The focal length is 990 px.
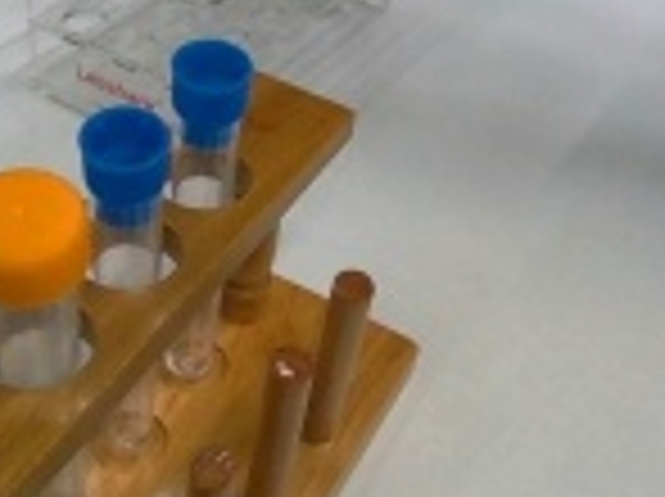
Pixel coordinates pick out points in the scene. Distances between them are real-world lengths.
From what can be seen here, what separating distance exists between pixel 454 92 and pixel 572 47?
0.254 feet

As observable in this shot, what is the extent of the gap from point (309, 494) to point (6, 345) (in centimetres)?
11.0

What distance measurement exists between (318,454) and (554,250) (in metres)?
0.135

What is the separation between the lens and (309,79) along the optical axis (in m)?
0.411

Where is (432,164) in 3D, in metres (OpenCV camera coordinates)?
(0.038, -0.033, 0.380)

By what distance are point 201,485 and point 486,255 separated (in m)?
0.186

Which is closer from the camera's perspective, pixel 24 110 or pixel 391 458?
pixel 391 458

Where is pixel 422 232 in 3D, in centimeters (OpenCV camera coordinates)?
(3.2, -0.6, 35.2)

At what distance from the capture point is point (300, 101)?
0.252m

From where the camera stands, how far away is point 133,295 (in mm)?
196

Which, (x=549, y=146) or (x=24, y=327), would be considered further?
(x=549, y=146)

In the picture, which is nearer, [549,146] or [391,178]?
[391,178]

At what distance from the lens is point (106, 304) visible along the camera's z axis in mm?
193

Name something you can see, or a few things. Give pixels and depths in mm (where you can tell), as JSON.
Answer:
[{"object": "wooden rack", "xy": [269, 332]}, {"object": "orange-capped tube", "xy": [24, 246], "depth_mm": 147}]

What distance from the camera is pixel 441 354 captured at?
0.311 m

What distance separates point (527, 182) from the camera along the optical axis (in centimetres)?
38.0

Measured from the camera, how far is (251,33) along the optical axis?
0.378 meters

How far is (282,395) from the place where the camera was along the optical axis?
20.7 cm
